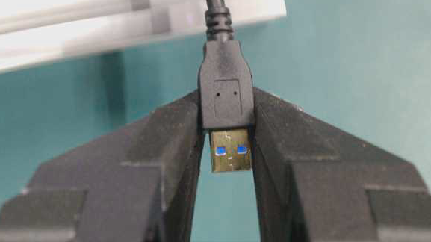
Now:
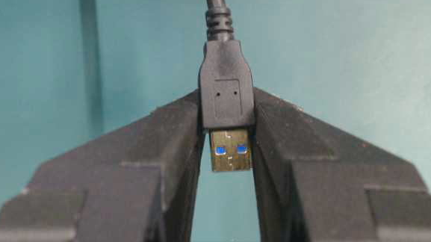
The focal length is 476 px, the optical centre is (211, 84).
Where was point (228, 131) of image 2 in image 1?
moved
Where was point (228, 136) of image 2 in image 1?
moved
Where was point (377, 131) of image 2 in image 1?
hidden
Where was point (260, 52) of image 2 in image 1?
hidden
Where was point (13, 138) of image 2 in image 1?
out of view
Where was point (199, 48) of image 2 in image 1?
hidden
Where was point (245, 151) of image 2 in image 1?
moved
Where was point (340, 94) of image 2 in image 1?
hidden
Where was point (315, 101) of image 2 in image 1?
hidden
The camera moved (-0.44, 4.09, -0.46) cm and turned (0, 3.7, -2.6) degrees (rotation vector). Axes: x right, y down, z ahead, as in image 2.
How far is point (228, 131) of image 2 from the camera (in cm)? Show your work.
In image 1: it moved, so can't triangulate
Estimated depth ≈ 12.5 cm
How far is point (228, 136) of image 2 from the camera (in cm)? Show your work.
In image 1: it moved, so can't triangulate
Estimated depth ≈ 12.5 cm
